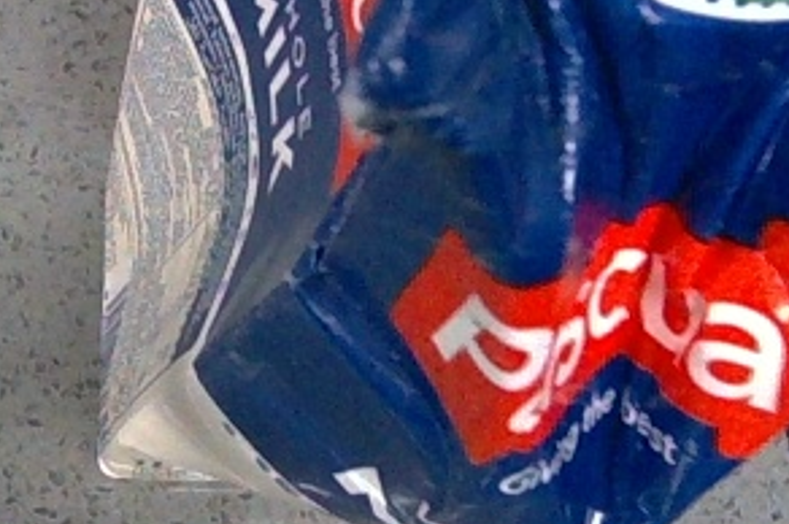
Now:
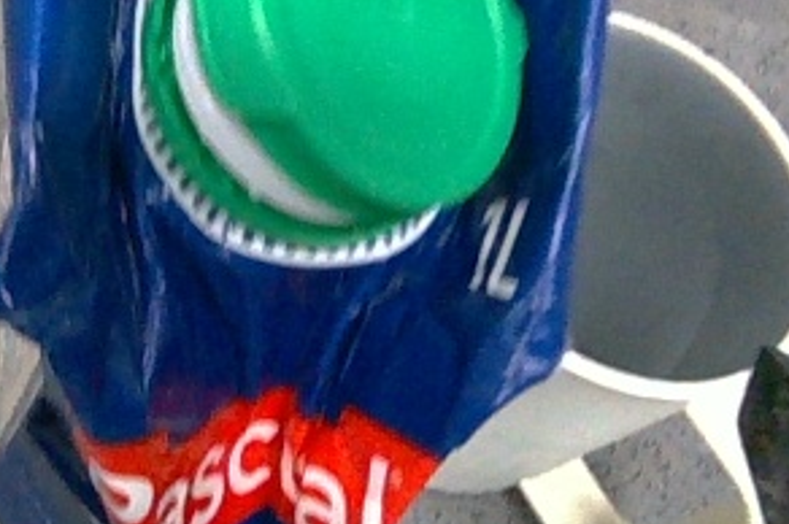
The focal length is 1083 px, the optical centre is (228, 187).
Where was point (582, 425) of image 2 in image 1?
out of view
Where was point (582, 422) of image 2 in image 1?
out of view
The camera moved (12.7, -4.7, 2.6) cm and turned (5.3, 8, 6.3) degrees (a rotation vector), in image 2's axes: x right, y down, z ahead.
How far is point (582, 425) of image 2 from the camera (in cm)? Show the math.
In image 1: out of view, so can't triangulate
Depth by eye ~ 20.5 cm
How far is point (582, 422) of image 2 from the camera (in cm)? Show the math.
In image 1: out of view, so can't triangulate
Depth by eye ~ 20.3 cm
